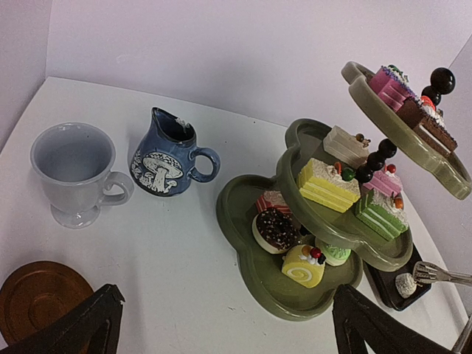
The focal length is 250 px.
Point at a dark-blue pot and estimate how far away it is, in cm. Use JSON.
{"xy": [166, 158], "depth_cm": 30.7}
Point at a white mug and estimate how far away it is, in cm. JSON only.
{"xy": [74, 169], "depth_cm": 25.1}
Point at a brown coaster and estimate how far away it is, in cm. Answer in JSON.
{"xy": [40, 299], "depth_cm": 17.5}
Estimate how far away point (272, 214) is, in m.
0.36
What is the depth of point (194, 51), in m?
0.47
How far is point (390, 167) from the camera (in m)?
0.30
